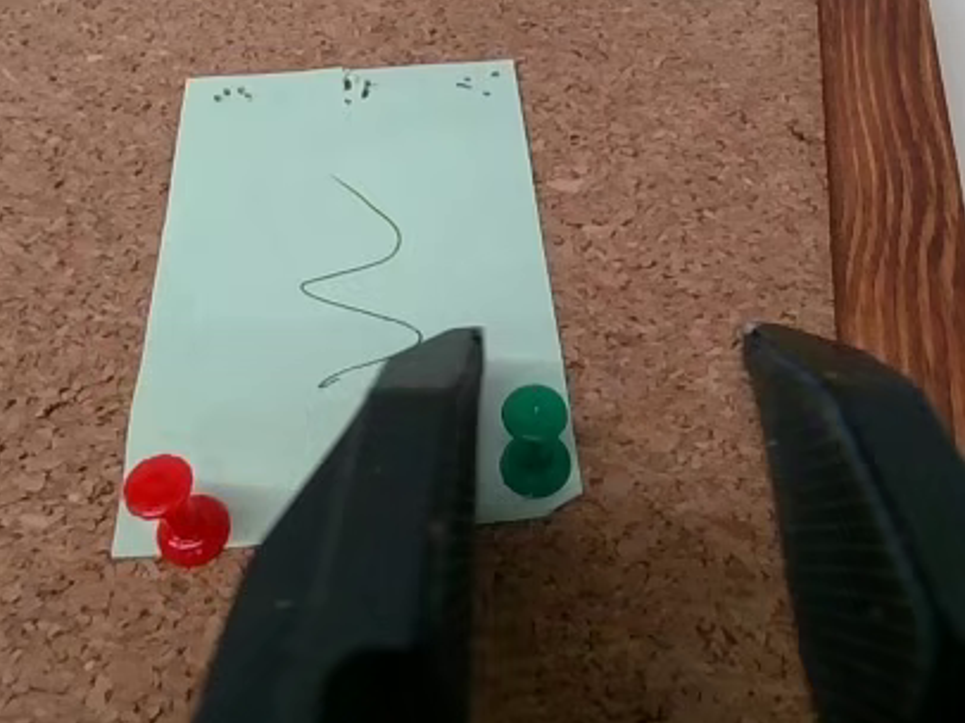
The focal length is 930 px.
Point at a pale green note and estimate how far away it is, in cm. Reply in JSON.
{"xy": [381, 177], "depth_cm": 13.2}
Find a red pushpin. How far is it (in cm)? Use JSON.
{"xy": [160, 486], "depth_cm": 9.0}
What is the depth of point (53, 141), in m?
0.14
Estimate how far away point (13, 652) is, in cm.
9.1
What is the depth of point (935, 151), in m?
0.13
